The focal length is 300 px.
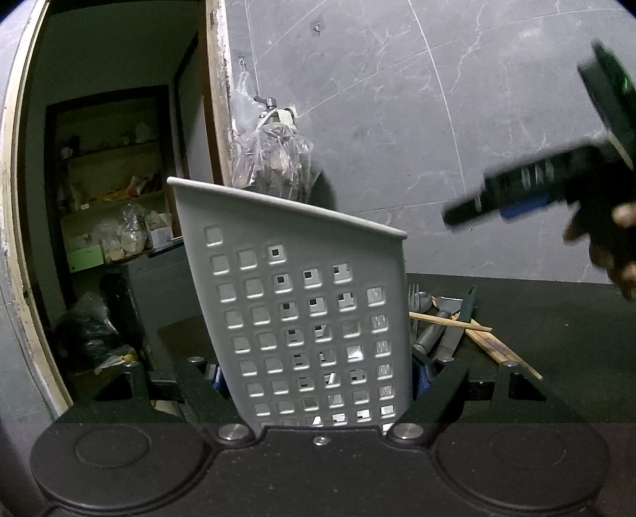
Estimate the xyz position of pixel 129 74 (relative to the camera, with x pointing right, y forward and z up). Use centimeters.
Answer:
(-138.1, 145.9, 145.5)

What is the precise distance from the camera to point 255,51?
0.833 metres

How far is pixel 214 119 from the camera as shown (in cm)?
85.8

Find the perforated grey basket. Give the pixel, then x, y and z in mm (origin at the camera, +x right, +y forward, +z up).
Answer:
(294, 302), at (-9, 99, -9)

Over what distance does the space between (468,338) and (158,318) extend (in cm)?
113.2

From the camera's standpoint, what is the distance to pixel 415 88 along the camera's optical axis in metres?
0.482

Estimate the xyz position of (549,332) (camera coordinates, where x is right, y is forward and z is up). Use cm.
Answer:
(24.9, 25.1, -6.1)

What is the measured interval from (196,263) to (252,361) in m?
0.040

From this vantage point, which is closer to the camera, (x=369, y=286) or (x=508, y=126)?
(x=369, y=286)

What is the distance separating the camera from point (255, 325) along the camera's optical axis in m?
0.101

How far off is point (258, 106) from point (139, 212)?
144.5 centimetres

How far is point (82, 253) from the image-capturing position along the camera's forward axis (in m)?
1.431

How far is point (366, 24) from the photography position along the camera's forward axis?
498 mm

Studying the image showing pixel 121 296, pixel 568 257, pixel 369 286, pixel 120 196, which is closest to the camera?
pixel 369 286

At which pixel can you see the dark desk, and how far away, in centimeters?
(557,318), 27.3 centimeters

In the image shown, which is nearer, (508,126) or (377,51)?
(508,126)

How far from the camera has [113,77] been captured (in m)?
1.393

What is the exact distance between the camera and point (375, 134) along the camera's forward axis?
596 millimetres

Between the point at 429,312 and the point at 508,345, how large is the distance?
0.127 meters
